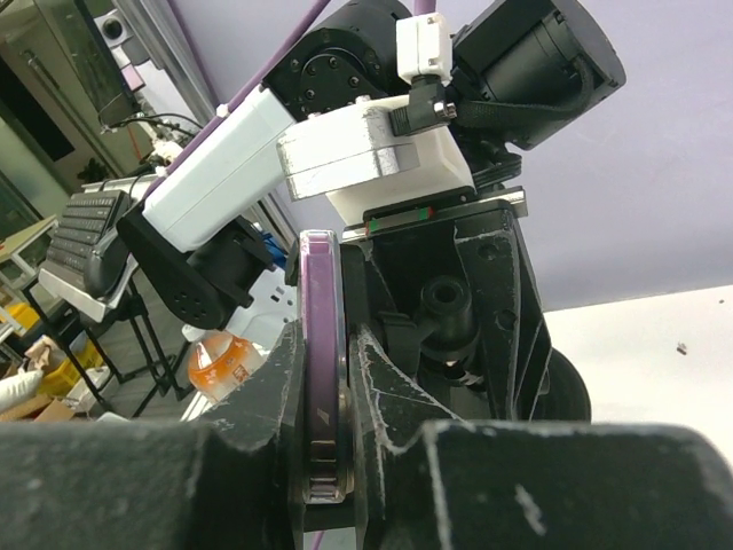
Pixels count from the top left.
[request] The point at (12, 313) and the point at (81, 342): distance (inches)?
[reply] about 36.9 in
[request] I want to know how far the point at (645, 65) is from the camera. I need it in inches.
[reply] about 21.2 in
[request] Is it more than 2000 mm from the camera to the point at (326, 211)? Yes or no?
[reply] no
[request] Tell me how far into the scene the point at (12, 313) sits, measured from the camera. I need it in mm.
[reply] about 3188 mm
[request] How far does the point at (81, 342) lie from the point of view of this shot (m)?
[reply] about 2.697 m
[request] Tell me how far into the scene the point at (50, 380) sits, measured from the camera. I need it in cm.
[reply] about 261.1 cm
